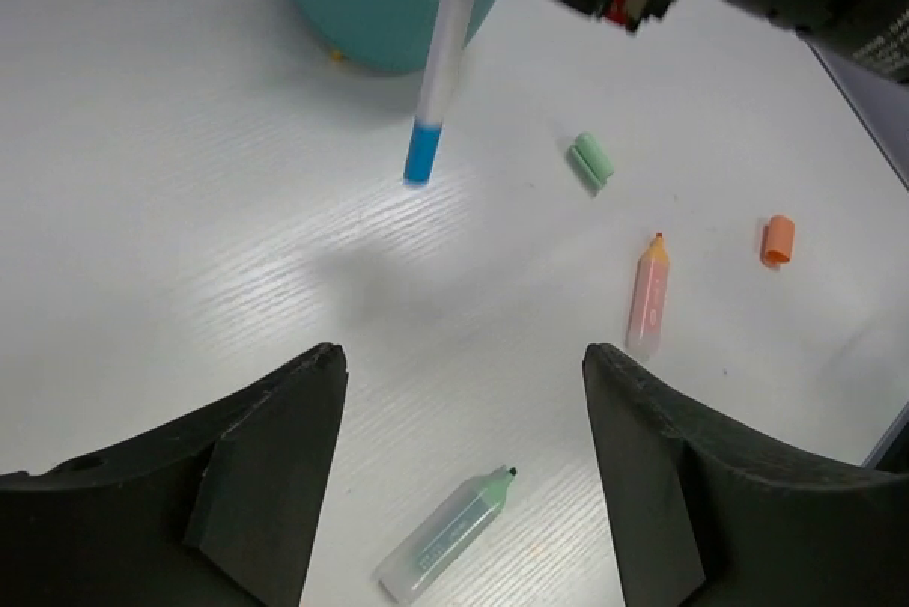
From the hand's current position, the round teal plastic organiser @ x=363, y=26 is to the left.
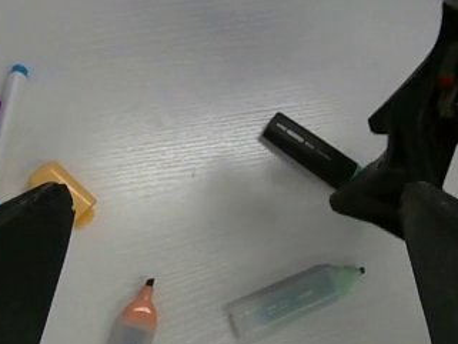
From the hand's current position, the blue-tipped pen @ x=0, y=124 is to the left.
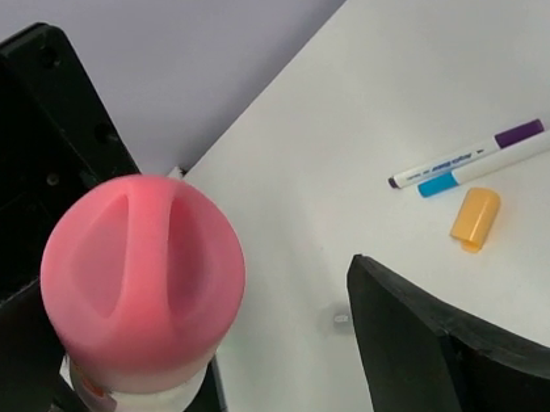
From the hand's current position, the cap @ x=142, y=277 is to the left.
